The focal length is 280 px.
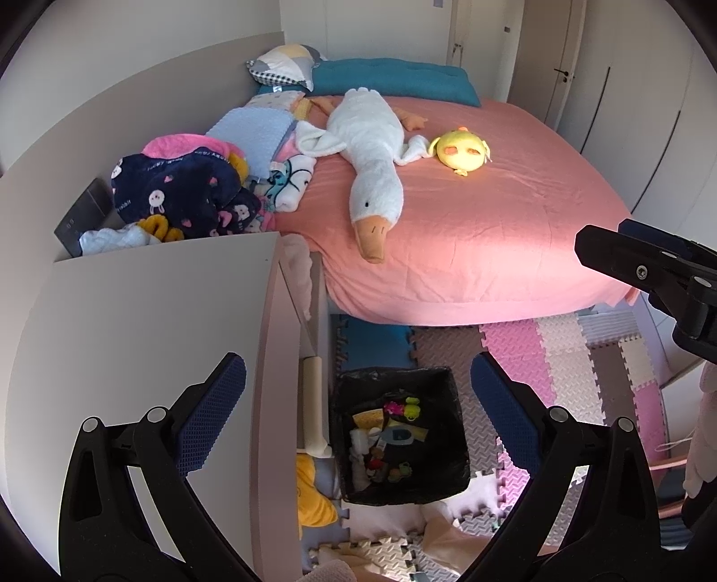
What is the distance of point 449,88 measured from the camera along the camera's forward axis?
4.418 feet

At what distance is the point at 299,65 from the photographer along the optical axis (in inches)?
47.21

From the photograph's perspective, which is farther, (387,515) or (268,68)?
(268,68)

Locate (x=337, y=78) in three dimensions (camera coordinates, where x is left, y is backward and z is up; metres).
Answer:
(0.131, -1.298, 1.224)

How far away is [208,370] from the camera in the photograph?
0.630 ft

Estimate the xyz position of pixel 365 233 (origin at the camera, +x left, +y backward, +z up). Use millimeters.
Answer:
(-14, -633, 120)

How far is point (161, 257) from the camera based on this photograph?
262mm

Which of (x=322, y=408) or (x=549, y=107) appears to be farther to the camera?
(x=549, y=107)

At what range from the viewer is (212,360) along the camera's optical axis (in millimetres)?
198

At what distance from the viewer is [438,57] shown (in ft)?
6.357

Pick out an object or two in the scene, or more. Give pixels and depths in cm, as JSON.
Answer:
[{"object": "pink bed", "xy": [493, 233], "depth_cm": 71.5}, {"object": "black-lined trash bin", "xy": [442, 481], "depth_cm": 56.9}, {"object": "yellow chick plush", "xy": [461, 150], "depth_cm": 81.7}, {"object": "white nightstand", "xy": [148, 323], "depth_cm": 21.3}, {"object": "white goose plush", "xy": [372, 147], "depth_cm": 75.0}]

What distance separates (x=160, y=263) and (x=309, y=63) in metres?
1.679

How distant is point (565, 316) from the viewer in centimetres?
104.4

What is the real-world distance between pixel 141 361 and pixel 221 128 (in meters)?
0.813

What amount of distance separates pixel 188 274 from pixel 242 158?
18.57 inches

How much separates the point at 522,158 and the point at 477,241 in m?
0.662

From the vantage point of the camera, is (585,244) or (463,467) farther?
(463,467)

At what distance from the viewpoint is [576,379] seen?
0.859m
